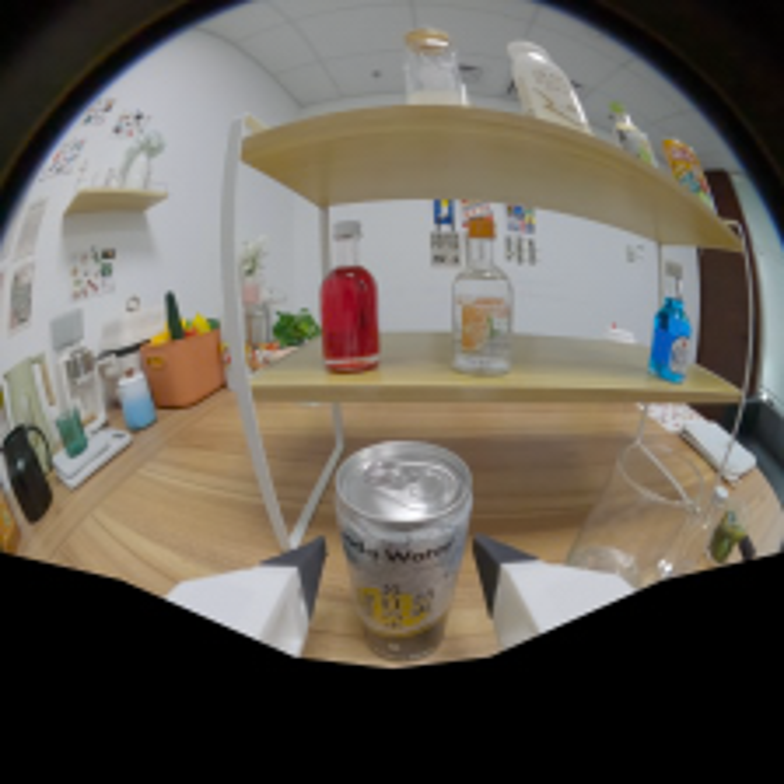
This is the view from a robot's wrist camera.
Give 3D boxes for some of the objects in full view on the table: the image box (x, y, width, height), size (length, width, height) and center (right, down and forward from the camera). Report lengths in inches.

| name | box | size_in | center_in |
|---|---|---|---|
| silver soda water can | [336, 441, 136, 221] | [1.9, 1.7, 5.8] | [0.3, 4.0, 5.2] |

